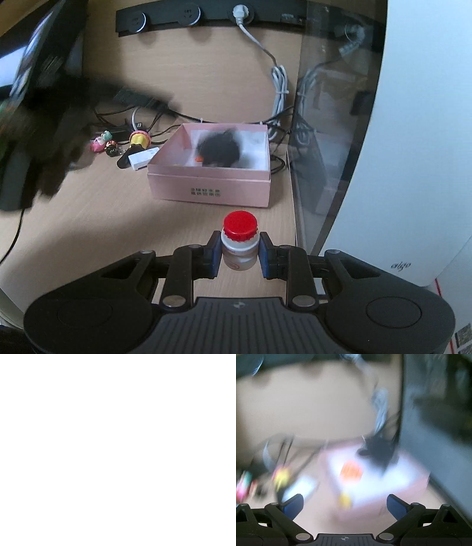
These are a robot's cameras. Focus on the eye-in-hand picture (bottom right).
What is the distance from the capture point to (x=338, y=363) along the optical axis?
1.186ft

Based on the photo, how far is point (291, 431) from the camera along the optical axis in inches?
15.95

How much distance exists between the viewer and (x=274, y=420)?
0.371m

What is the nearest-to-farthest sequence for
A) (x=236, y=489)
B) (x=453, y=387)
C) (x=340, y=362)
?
(x=453, y=387) < (x=236, y=489) < (x=340, y=362)

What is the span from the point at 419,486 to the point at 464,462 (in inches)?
4.47

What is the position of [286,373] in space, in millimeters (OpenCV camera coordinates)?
(-183, -222, 326)

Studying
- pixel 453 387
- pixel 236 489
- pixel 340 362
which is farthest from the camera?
pixel 340 362

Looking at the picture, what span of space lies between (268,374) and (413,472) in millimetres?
470

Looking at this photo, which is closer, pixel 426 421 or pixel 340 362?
pixel 426 421

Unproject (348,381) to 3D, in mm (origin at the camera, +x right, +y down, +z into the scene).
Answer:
(-12, -208, 399)

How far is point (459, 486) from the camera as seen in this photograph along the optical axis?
0.235m

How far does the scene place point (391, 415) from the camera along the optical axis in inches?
19.24

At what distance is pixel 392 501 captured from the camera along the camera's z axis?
0.123 metres

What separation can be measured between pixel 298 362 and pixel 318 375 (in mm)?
73

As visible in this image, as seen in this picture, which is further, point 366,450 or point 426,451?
point 366,450

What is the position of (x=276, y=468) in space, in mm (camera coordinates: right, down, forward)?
(-225, 50, 365)

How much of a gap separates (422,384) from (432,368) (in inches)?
2.22

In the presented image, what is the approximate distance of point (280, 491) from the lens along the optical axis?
296 mm

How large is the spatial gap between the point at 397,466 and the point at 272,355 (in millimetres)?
467

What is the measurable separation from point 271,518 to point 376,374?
0.466 metres

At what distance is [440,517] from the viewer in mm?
68

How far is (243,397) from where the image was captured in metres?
0.301

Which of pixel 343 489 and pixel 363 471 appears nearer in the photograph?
pixel 343 489
